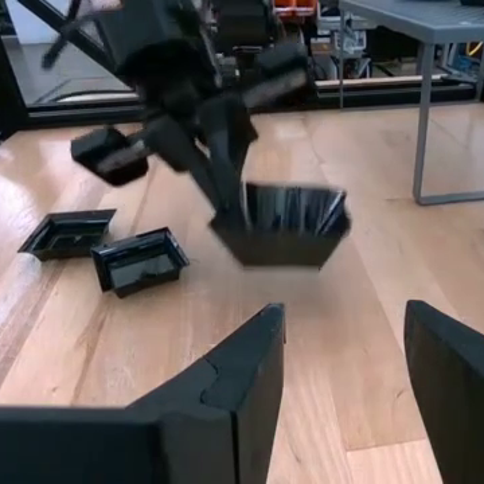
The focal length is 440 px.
Prompt: width check, the small glossy black plate at (69,233) vs 4 inches: is it wider
Yes or no?
Response: No

